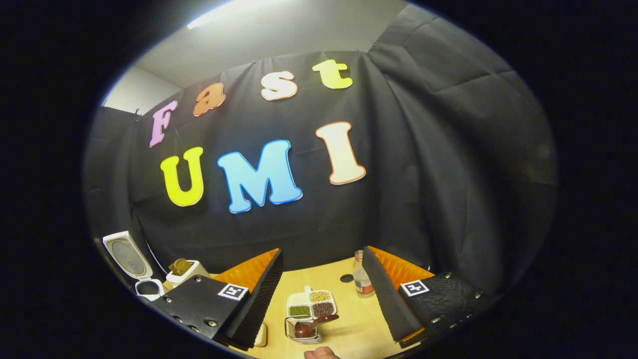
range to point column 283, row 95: 0.686 m.
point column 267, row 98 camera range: 0.673 m.
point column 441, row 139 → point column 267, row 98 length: 0.837 m.
